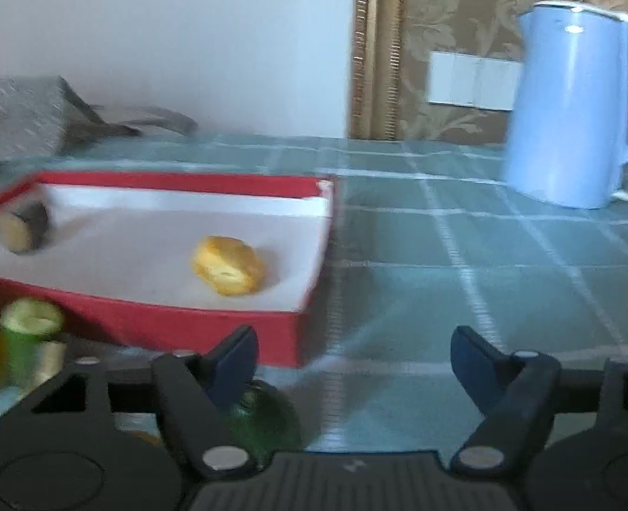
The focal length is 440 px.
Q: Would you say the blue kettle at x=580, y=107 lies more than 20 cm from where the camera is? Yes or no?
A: Yes
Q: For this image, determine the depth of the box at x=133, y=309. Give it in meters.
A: The box at x=133, y=309 has a depth from the camera of 0.203 m.
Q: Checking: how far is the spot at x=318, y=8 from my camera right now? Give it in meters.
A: The spot at x=318, y=8 is at a depth of 0.707 m.
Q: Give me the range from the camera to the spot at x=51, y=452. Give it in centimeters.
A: The depth of the spot at x=51, y=452 is 5.4 cm.
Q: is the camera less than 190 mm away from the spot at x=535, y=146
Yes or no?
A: No
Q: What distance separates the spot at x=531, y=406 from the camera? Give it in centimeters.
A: The camera sees the spot at x=531, y=406 at a depth of 6.8 cm.
